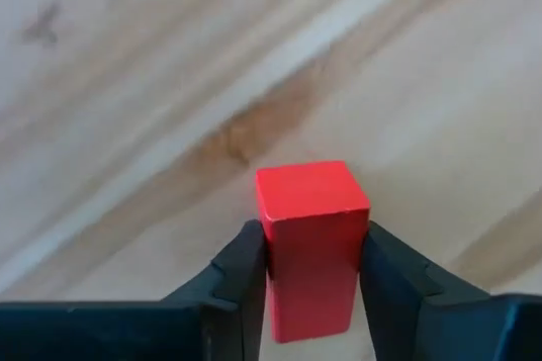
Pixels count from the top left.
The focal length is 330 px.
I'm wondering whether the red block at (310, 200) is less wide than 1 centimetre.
Nope.

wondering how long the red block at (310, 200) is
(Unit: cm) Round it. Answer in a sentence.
Based on the photo, the length of the red block at (310, 200) is estimated at 6 centimetres.

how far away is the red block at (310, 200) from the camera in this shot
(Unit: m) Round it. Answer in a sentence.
From the lens, the red block at (310, 200) is about 0.09 metres away.

